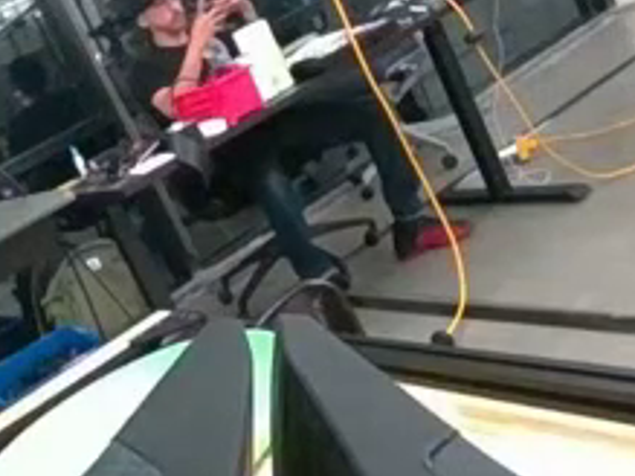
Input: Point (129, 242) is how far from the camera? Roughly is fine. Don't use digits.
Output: Nine feet.
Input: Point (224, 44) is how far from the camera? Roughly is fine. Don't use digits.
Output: Nine feet.
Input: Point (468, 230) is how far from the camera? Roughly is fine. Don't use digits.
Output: Eleven feet.
